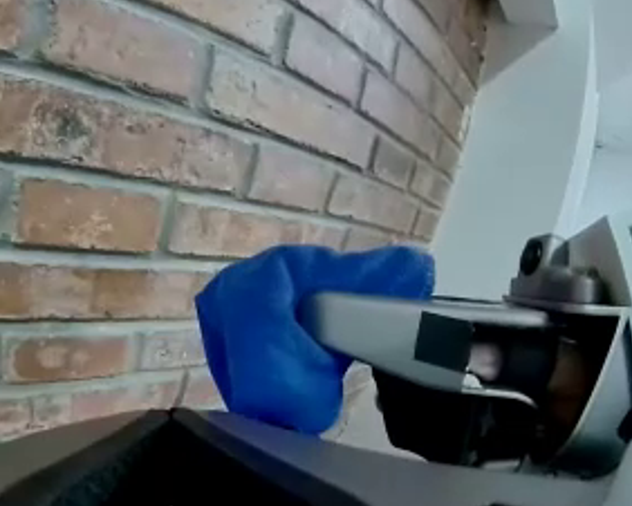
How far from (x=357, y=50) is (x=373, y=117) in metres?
0.082

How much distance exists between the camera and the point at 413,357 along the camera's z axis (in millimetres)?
146

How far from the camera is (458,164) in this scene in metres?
0.667

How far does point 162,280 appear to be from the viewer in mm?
257

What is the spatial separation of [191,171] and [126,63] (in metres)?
0.094

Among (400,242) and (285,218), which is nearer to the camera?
(285,218)

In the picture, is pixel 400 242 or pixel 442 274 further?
pixel 442 274

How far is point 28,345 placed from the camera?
182 millimetres

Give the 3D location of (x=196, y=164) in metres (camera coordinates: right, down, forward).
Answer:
(-0.089, -0.070, 0.245)

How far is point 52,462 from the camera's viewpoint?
0.052m

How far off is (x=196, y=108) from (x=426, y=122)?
1.286ft

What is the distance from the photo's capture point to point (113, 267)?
219mm

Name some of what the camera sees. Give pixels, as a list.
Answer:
- blue cloth [290, 328]

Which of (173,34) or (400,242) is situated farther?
(400,242)

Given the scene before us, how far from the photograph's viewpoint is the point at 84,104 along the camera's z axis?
16.4 cm

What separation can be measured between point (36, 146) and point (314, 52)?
0.258 m

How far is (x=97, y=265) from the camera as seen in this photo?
208 mm

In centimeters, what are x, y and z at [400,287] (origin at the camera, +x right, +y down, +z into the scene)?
(4.1, 1.7, 17.6)
